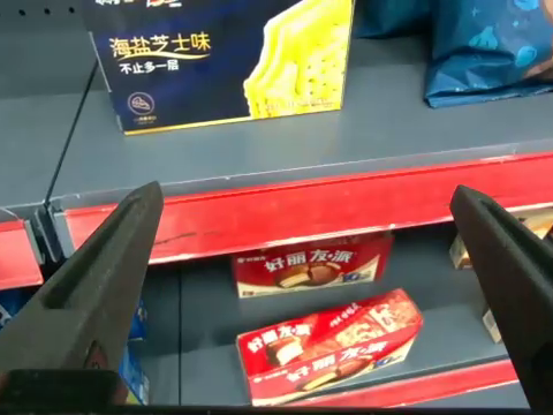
Roughly how far is the point at x=369, y=317 from the red price rail at x=318, y=202 in the actual scene? 27.9 centimeters.
Distance between the point at x=30, y=324 and the point at x=83, y=105 please 26.4 centimeters.
Estimate how far from the lens the red price rail at x=318, y=202 is. 23.5 centimeters.
Of the two, the point at x=325, y=340 and the point at x=136, y=257, which one is farther back? The point at x=325, y=340.
Estimate depth: the point at x=30, y=324. 7.1 centimeters.
Check if the point at x=369, y=317 is closer to camera than the point at x=103, y=115. Reply YES or NO. NO.
